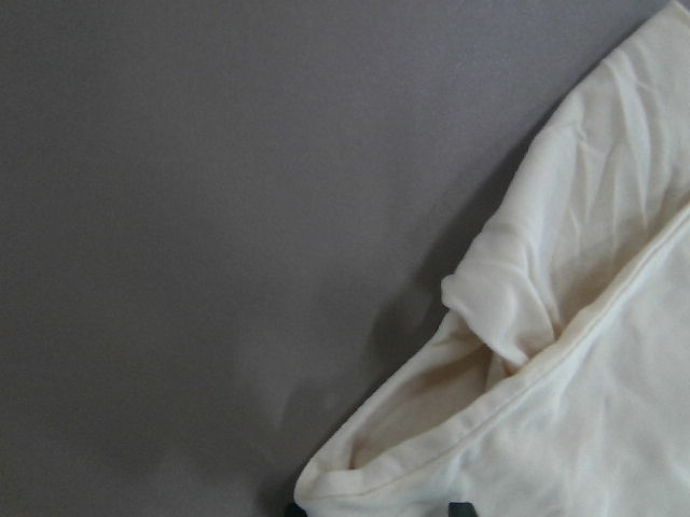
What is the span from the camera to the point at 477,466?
0.15m

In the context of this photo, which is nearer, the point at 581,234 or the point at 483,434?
the point at 483,434

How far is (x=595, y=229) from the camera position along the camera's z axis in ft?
0.55

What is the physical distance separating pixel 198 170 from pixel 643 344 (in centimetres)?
15.5

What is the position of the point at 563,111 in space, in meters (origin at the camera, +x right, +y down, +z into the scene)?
(0.071, -0.049, 0.164)

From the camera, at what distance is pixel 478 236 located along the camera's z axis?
0.15 meters

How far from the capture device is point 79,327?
0.437ft

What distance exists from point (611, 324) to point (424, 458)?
80 mm

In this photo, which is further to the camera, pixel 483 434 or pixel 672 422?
pixel 672 422

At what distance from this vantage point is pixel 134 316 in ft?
0.45

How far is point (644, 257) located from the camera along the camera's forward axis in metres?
0.16

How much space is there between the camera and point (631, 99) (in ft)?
0.55

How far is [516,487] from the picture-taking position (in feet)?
0.49

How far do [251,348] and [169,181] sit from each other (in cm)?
5.2

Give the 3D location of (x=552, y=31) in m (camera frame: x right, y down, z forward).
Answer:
(0.069, -0.076, 0.166)

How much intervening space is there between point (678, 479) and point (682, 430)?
1.7 cm

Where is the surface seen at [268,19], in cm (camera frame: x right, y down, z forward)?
(-2.2, -6.9, 14.3)

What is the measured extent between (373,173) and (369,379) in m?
0.06

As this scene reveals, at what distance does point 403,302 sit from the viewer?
15.7 centimetres

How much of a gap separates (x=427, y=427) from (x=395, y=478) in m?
0.02

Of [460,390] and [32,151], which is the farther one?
[460,390]
